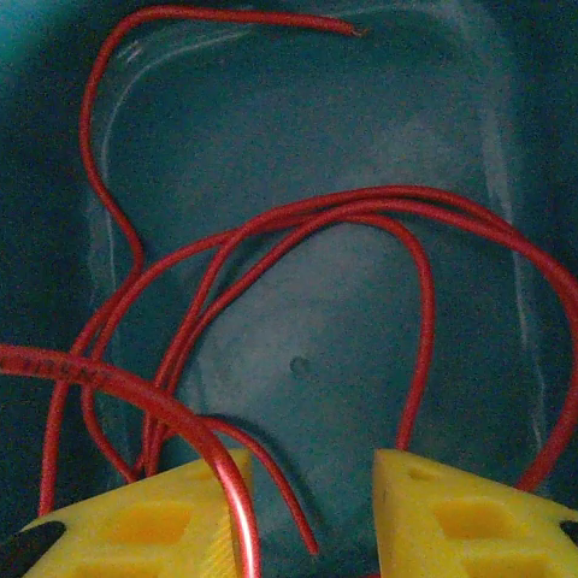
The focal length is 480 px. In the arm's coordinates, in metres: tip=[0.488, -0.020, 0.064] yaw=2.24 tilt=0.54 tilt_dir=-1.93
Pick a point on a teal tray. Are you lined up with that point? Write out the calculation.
Teal tray: pixel (33, 145)
Spot straight below the gripper: (359, 414)
Gap right in the image ~ -0.094 m
Gap up in the image ~ 0.081 m
Image right, in the arm's axes = (cos(yaw), sin(yaw)) = (cos(2.24), sin(2.24)) = (-0.620, 0.784)
Image up, in the arm's axes = (-sin(yaw), cos(yaw)) = (-0.784, -0.620)
Move = gap right * image right + gap up * image up = -0.094 * (-0.620, 0.784) + 0.081 * (-0.784, -0.620) = (-0.005, -0.124) m
Target = tip + move = (0.488, -0.020) + (-0.005, -0.124) = (0.483, -0.144) m
Length of the move = sqrt((-0.005)**2 + (-0.124)**2) = 0.124 m
Lined up (within 0.02 m)? 0.124 >= 0.02, so no
